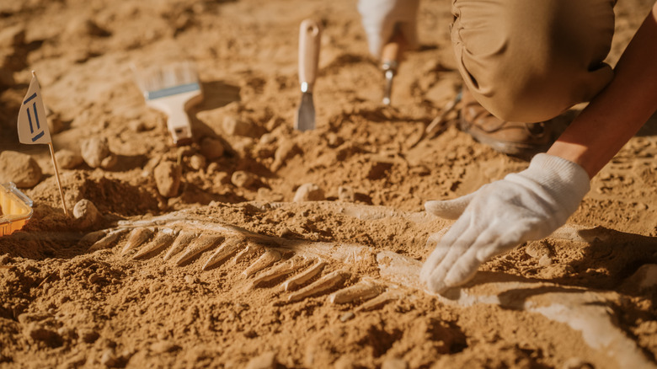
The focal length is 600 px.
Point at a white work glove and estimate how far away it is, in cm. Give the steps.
Pixel: (502, 217)
Edges: (419, 275), (581, 167)
Apparent span = sqrt((581 - 419)**2 + (275 - 167)**2) = 195 px
True span ~ 18.7 cm
Distance = focal length * true span / apparent span = 600 * 18.7 / 195 = 57.5 cm
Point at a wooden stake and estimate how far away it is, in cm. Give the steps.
Pixel: (58, 180)
Edges: (50, 142), (66, 216)
Apparent span = sqrt((66 - 50)**2 + (216 - 142)**2) = 76 px
True span ~ 8.6 cm
Distance = focal length * true span / apparent span = 600 * 8.6 / 76 = 67.9 cm
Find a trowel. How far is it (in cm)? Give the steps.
Pixel: (307, 72)
Edges: (304, 130), (310, 19)
Apparent span = sqrt((310 - 304)**2 + (130 - 19)**2) = 111 px
True span ~ 17.4 cm
Distance = focal length * true span / apparent span = 600 * 17.4 / 111 = 94.1 cm
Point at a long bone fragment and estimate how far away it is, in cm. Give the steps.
Pixel: (320, 286)
Edges: (287, 300), (349, 273)
Apparent span = sqrt((349 - 287)**2 + (300 - 273)**2) = 68 px
True span ~ 6.9 cm
Distance = focal length * true span / apparent span = 600 * 6.9 / 68 = 60.9 cm
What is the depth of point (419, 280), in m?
0.60
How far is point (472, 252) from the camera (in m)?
0.56
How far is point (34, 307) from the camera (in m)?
0.59
